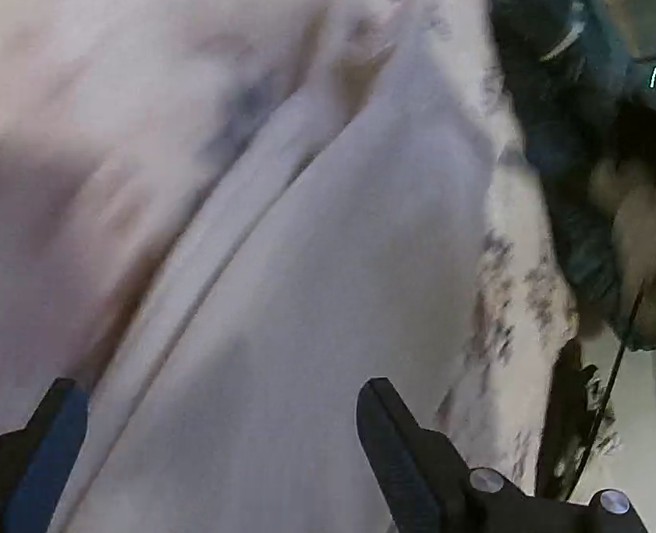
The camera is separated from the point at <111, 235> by 0.17 m.
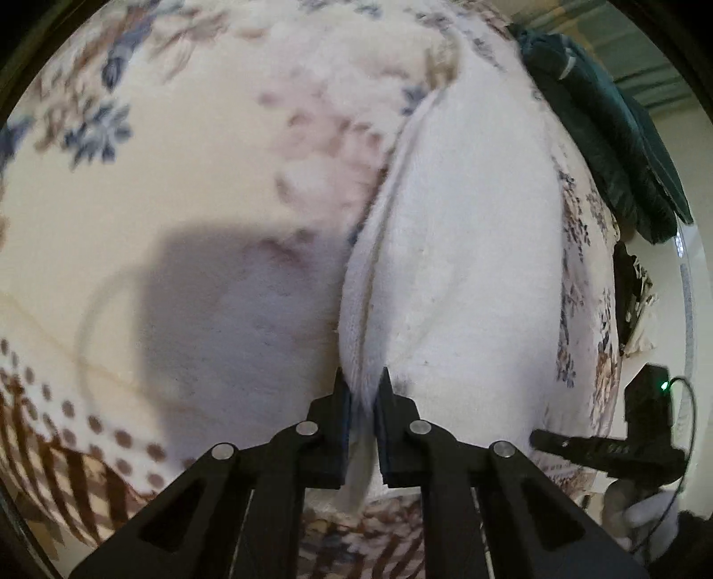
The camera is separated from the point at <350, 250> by 0.17 m.
